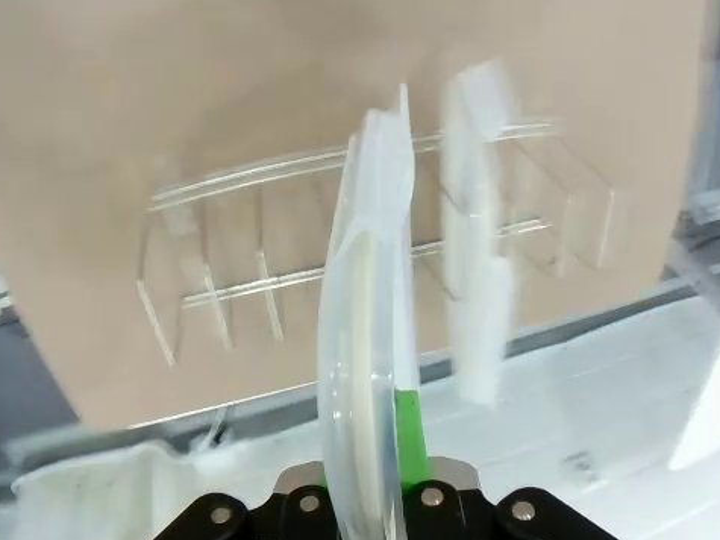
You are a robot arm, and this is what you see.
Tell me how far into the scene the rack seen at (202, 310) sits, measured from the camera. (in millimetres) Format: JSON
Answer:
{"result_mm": 425}
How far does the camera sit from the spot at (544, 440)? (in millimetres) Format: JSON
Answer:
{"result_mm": 1537}
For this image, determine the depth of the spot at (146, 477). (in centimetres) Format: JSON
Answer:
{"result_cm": 160.4}
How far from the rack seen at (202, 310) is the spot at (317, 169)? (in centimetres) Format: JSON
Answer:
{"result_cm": 14.6}
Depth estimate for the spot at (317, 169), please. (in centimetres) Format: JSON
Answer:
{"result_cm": 38.1}
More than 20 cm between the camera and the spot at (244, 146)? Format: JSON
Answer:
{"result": true}
